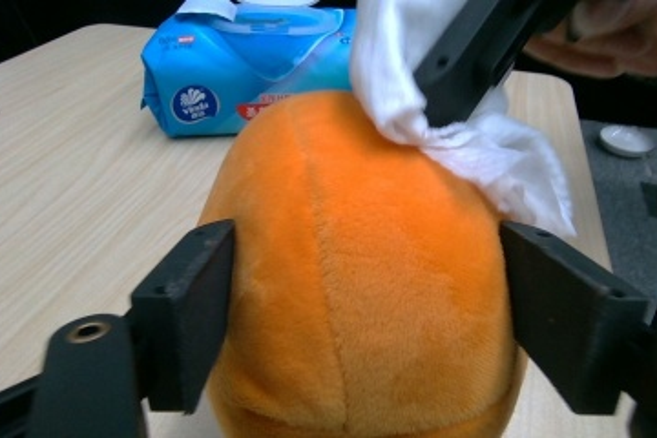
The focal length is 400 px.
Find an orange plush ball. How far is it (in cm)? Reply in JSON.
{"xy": [371, 351], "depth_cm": 7.4}
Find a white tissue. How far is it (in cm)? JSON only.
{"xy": [493, 150], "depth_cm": 10.5}
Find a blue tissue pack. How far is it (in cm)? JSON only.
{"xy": [227, 66], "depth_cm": 28.7}
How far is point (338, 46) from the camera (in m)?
0.290
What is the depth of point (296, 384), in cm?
7.5
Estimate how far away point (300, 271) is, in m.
0.077
